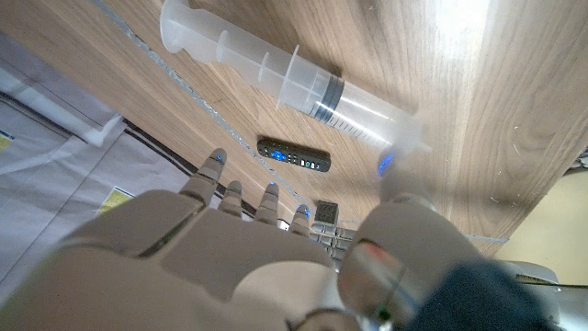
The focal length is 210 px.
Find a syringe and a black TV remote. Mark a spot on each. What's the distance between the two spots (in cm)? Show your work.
Syringe: at (278, 73), depth ≈ 20.2 cm
Black TV remote: at (299, 155), depth ≈ 35.7 cm
Difference in the image plane ≈ 6.7 cm
Depth difference = 35.7 - 20.2 = 15.5 cm
Straight-line distance = sqrt(difference in the image plane^2 + depth difference^2) = sqrt(6.7^2 + 15.5^2) = 16.9 cm
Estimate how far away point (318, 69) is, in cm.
20.4
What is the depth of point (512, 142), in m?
0.239
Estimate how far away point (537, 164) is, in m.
0.256
